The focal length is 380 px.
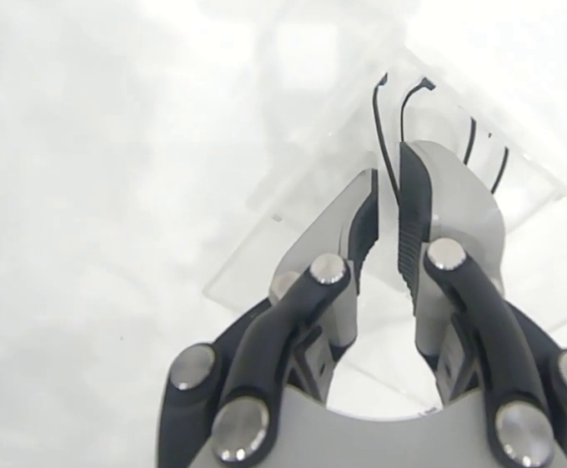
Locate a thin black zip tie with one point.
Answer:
[381,140]

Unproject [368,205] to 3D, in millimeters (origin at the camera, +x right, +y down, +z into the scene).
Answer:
(25, -8, 103)

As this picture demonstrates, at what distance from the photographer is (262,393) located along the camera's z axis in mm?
72

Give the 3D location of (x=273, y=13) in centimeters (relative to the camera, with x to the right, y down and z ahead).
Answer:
(-0.3, -6.7, 10.8)

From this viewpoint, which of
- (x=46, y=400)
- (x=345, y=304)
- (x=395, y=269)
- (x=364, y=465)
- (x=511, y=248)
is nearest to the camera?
(x=364, y=465)

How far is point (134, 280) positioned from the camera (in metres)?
0.195

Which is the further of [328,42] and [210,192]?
[210,192]

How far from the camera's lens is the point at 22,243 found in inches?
7.61

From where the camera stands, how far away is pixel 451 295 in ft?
0.249

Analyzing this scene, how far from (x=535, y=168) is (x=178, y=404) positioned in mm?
123

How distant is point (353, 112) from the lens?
4.73 inches

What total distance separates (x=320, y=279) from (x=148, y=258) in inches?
4.63

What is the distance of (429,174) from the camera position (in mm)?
93

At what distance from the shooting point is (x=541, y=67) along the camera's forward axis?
0.094m

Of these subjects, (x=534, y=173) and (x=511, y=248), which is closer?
(x=534, y=173)

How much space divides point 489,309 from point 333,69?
0.279ft

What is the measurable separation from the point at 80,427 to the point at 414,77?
278 millimetres

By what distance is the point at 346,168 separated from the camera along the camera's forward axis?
0.134 metres
